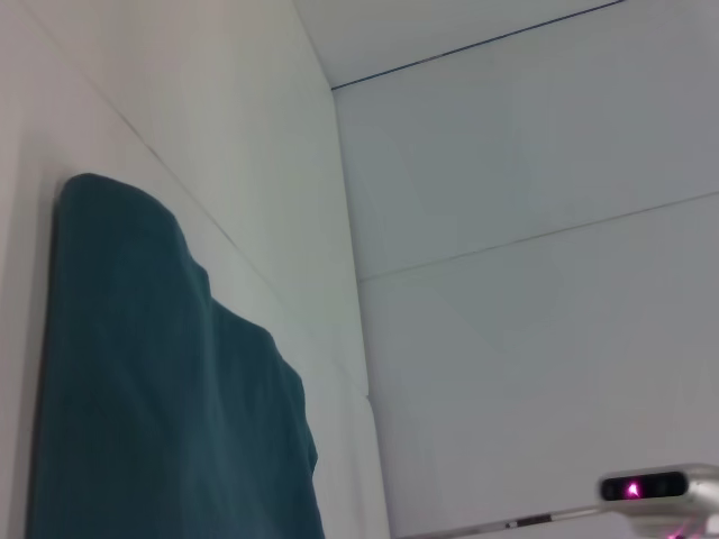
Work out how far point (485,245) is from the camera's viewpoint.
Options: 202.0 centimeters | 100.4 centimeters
100.4 centimeters
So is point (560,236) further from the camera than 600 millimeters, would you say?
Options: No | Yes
Yes
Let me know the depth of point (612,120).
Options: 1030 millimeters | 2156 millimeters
1030 millimeters
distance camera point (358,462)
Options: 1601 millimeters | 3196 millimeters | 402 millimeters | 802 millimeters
802 millimeters
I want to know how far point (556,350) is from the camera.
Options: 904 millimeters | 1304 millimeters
904 millimeters
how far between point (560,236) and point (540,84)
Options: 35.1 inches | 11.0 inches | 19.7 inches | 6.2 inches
11.0 inches
